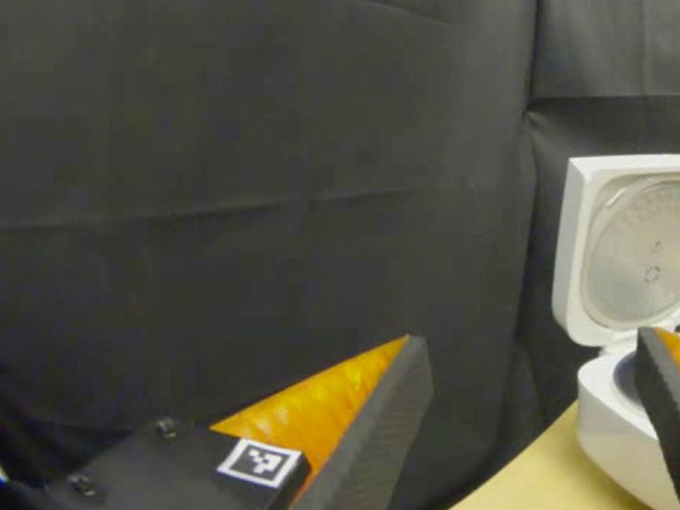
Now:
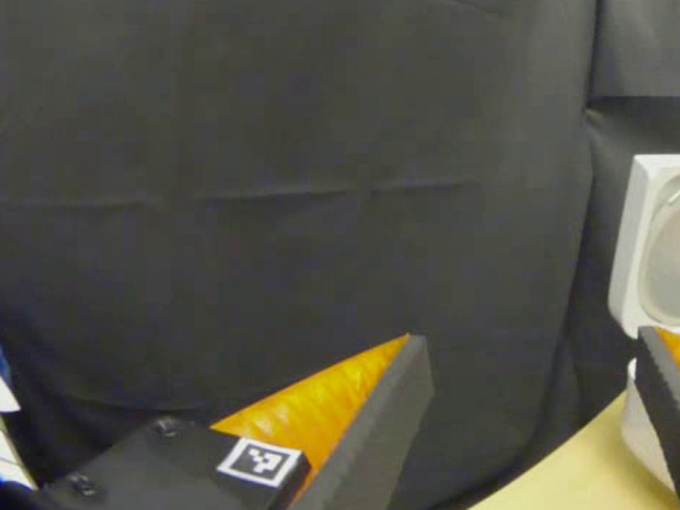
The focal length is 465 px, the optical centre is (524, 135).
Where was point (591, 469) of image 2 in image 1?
[551, 478]
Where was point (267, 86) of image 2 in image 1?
[201, 97]
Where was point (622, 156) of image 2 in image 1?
[560, 159]
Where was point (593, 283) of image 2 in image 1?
[540, 288]
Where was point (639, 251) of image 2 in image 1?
[579, 255]
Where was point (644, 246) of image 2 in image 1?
[583, 251]
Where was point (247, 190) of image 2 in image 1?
[185, 204]
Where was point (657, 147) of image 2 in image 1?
[594, 149]
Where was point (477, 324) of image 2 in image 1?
[428, 332]
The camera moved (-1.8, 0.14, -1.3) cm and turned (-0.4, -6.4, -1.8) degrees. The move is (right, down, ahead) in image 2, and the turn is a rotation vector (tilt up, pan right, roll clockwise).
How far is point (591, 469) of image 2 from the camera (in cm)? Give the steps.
In image 1: (551, 478)
Lens distortion: too large to triangulate
Estimated depth ≈ 43.5 cm
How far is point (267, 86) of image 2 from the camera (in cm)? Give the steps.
In image 1: (201, 97)
Lens distortion: too large to triangulate
Estimated depth ≈ 63.3 cm
